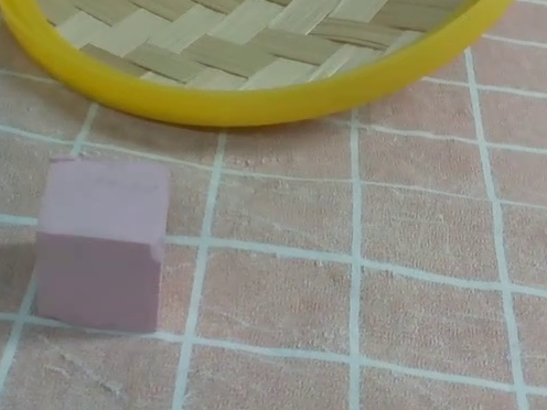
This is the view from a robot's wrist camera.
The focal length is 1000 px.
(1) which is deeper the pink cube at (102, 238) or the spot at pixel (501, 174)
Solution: the spot at pixel (501, 174)
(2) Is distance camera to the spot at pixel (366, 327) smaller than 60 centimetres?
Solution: yes
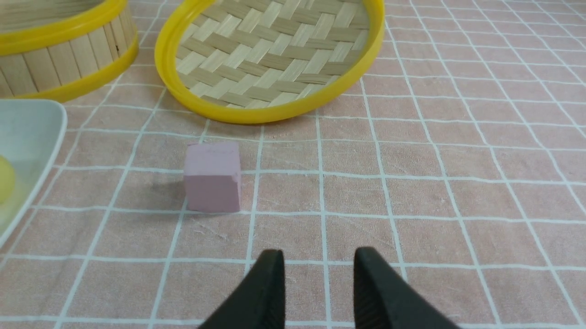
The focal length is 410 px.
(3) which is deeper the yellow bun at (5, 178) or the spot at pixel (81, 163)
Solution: the spot at pixel (81, 163)
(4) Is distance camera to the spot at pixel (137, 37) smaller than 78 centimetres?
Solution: yes
